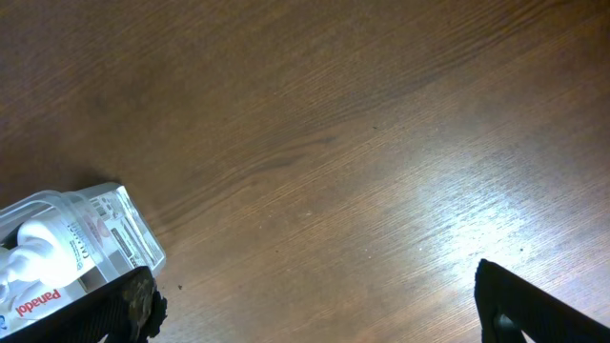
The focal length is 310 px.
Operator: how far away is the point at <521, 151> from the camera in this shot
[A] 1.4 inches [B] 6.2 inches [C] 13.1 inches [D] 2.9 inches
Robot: [C] 13.1 inches
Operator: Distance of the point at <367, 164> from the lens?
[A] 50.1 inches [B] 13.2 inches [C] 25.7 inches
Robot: [B] 13.2 inches
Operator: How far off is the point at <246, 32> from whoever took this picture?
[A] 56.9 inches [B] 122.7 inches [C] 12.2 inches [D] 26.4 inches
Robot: [C] 12.2 inches
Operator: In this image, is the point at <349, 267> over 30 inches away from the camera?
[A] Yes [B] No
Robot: [B] No
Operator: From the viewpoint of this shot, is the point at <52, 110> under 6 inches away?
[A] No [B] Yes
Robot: [A] No
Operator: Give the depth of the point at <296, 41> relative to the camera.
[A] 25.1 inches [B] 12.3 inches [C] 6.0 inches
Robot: [B] 12.3 inches
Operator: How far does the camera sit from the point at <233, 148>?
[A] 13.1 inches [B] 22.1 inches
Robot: [A] 13.1 inches
